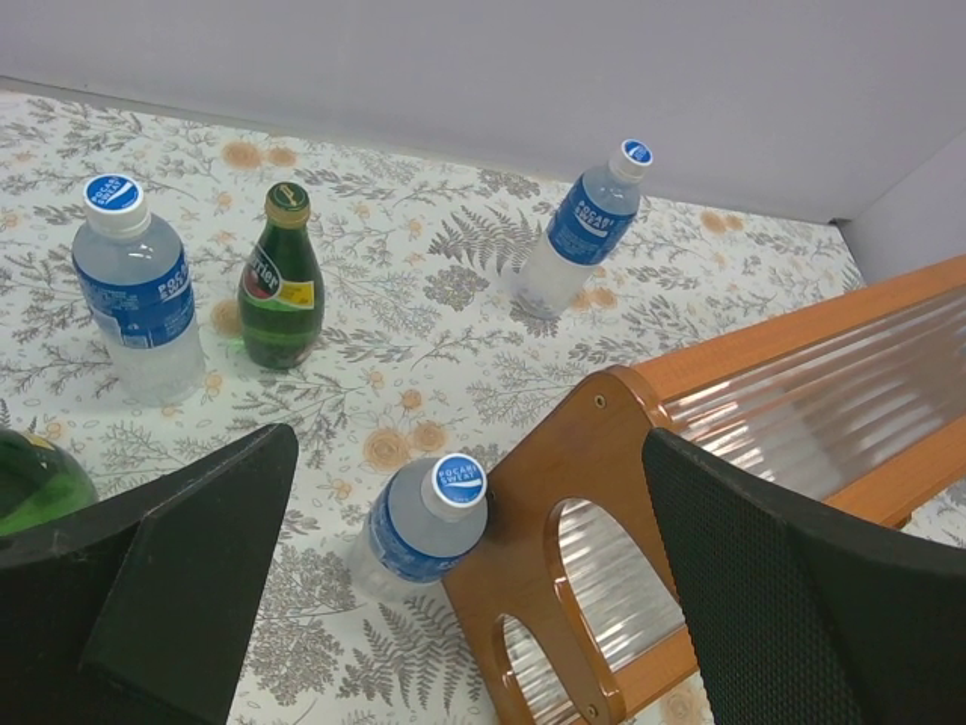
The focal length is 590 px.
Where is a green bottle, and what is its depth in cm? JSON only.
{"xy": [279, 287], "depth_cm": 42.4}
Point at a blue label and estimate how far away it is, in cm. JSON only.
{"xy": [584, 233], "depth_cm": 52.8}
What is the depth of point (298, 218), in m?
0.38
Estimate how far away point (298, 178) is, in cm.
62.9
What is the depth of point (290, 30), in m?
0.59
